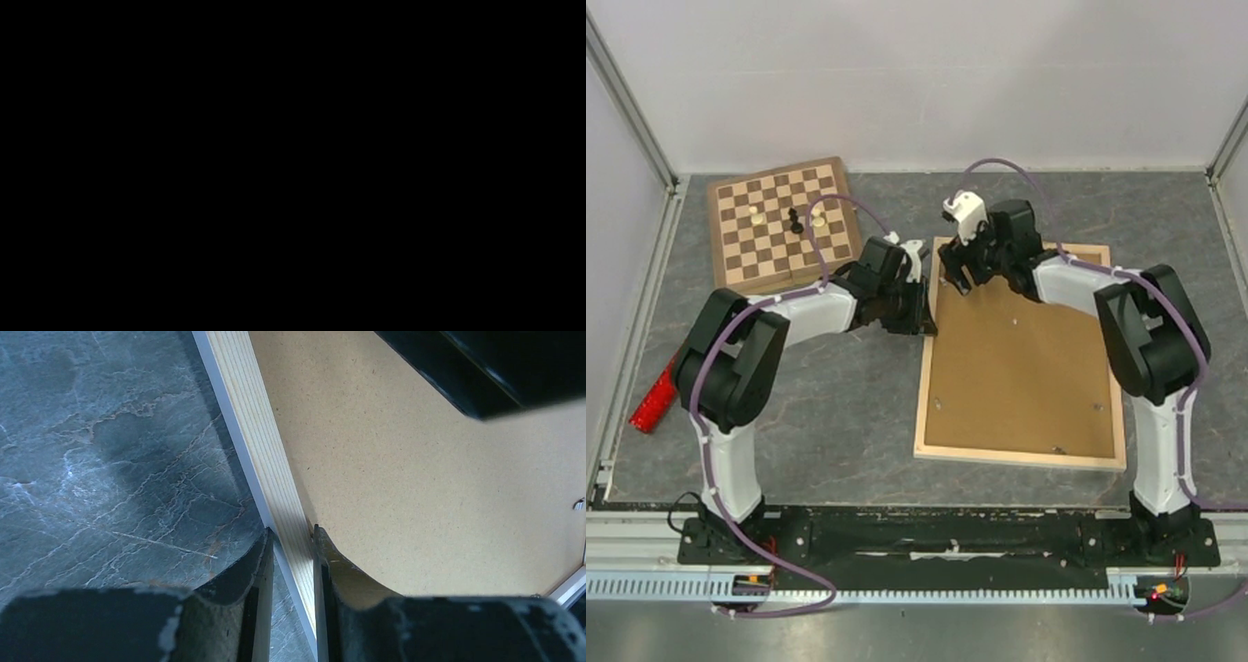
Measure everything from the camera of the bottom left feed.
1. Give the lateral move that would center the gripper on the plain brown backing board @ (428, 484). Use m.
Right by 0.087 meters.
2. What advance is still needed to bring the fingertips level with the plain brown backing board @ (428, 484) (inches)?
Roughly 1.9 inches.
